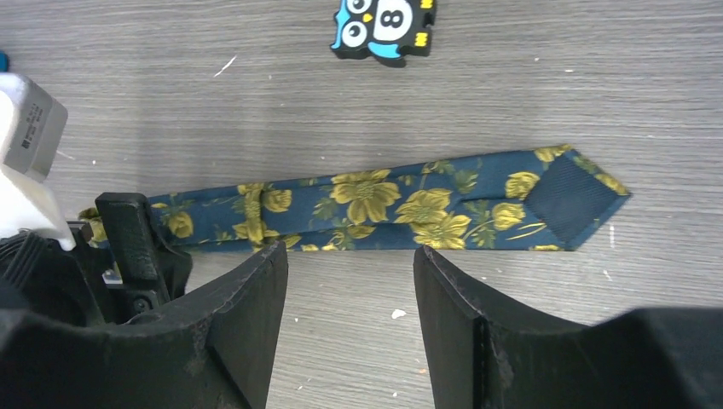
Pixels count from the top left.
**Need depth of the spot at (452, 41) from the camera.**
Roughly 25.7 centimeters.

**Which is the more faraway one, the spot at (194, 245) or the spot at (600, 86)?**
The spot at (194, 245).

**Is the spot at (296, 270) nearer the camera than the spot at (511, 133) is? (yes/no)**
No.

